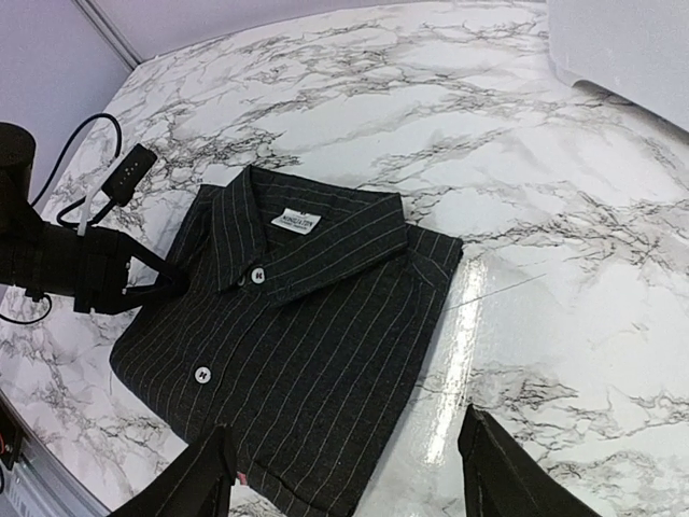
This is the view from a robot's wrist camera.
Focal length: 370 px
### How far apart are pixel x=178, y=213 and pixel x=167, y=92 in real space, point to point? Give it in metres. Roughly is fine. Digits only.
0.31

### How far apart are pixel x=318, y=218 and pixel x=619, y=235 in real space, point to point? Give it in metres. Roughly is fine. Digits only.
0.24

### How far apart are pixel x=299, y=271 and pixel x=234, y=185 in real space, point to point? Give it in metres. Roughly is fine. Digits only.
0.11

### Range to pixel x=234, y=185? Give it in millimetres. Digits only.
312

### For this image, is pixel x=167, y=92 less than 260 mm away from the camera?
no

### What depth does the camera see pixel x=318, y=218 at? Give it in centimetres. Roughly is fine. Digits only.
28

